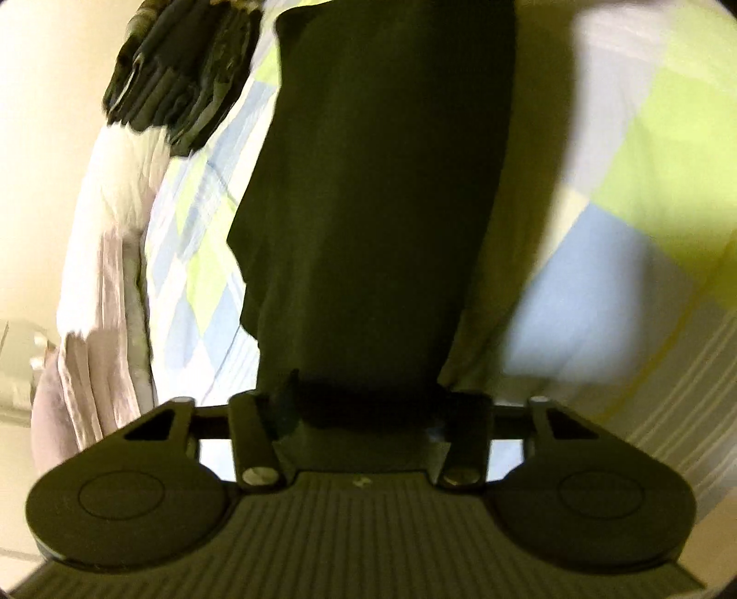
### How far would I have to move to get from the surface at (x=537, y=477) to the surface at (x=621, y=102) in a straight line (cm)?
About 16.9 centimetres

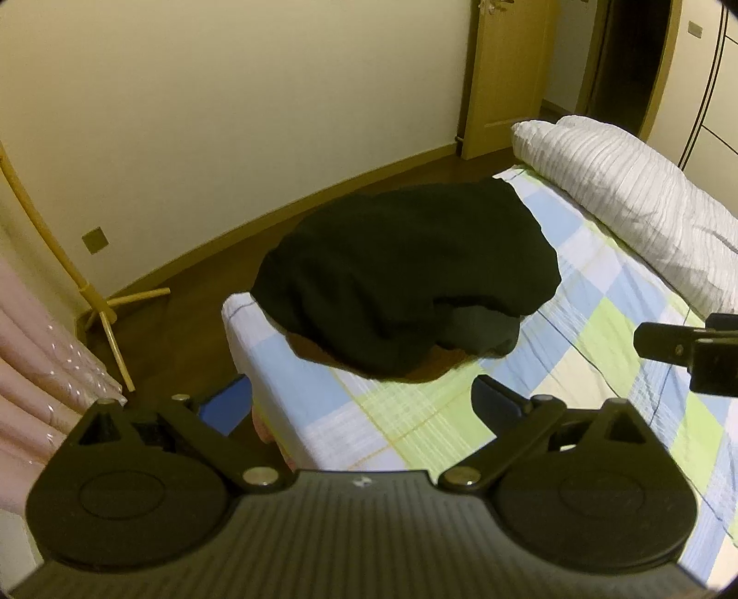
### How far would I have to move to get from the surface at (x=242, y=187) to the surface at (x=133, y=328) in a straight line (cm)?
About 84.6 centimetres

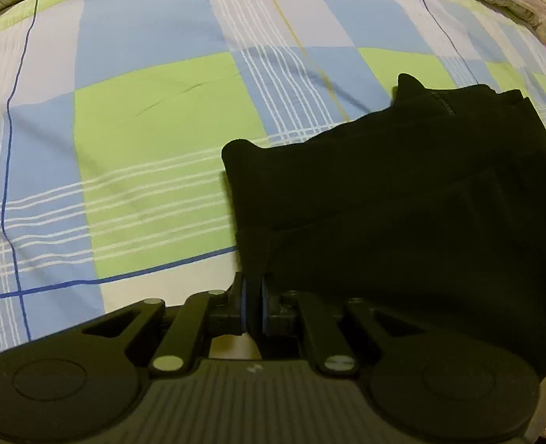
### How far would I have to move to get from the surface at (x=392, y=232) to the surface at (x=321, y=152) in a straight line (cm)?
About 7.6 centimetres

